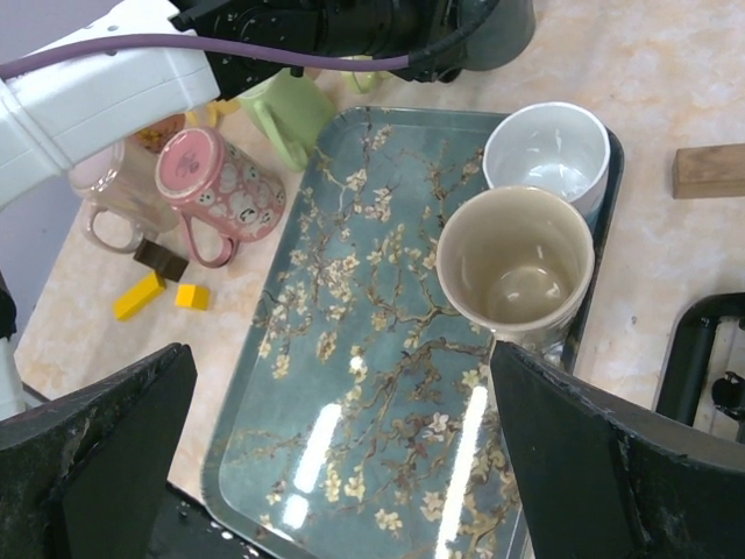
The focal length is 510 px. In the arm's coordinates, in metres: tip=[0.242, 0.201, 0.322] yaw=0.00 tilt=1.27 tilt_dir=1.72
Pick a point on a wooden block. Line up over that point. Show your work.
Wooden block: at (719, 171)
Where the gripper would land: (503, 430)
Error right in the picture ≈ 0.182 m
Error up in the picture ≈ 0.177 m
Picture right, in the arm's axes = (cos(yaw), sin(yaw)) = (cos(0.00), sin(0.00)) = (1.000, 0.000)
Picture up, in the arm's axes = (-sin(yaw), cos(yaw)) = (0.000, 1.000)
Move = error right × picture right + error up × picture up = 0.182 × (1.000, 0.000) + 0.177 × (0.000, 1.000) = (0.182, 0.177) m
Goal = tip + move = (0.242, 0.201) + (0.182, 0.177) = (0.424, 0.378) m
Distance to move = √(0.182² + 0.177²) = 0.254 m
Lined up before the move (within 0.02 m)? 0.254 ≥ 0.02, so no
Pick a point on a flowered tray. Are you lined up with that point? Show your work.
Flowered tray: at (356, 465)
Where the gripper would land: (503, 430)
Error right in the picture ≈ -0.131 m
Error up in the picture ≈ -0.025 m
Picture right, in the arm's axes = (cos(yaw), sin(yaw)) = (cos(0.00), sin(0.00)) = (1.000, 0.000)
Picture up, in the arm's axes = (-sin(yaw), cos(yaw)) = (0.000, 1.000)
Move = error right × picture right + error up × picture up = -0.131 × (1.000, 0.000) + (-0.025) × (0.000, 1.000) = (-0.131, -0.025) m
Goal = tip + move = (0.242, 0.201) + (-0.131, -0.025) = (0.111, 0.176) m
Distance to move = √((-0.131)² + (-0.025)²) = 0.133 m
Lined up (within 0.02 m)? 0.133 ≥ 0.02, so no
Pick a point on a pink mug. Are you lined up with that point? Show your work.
Pink mug: at (212, 183)
Where the gripper would land: (503, 430)
Error right in the picture ≈ -0.229 m
Error up in the picture ≈ 0.225 m
Picture right, in the arm's axes = (cos(yaw), sin(yaw)) = (cos(0.00), sin(0.00)) = (1.000, 0.000)
Picture up, in the arm's axes = (-sin(yaw), cos(yaw)) = (0.000, 1.000)
Move = error right × picture right + error up × picture up = -0.229 × (1.000, 0.000) + 0.225 × (0.000, 1.000) = (-0.229, 0.225) m
Goal = tip + move = (0.242, 0.201) + (-0.229, 0.225) = (0.013, 0.426) m
Distance to move = √((-0.229)² + 0.225²) = 0.321 m
Lined up (within 0.02 m)? 0.321 ≥ 0.02, so no
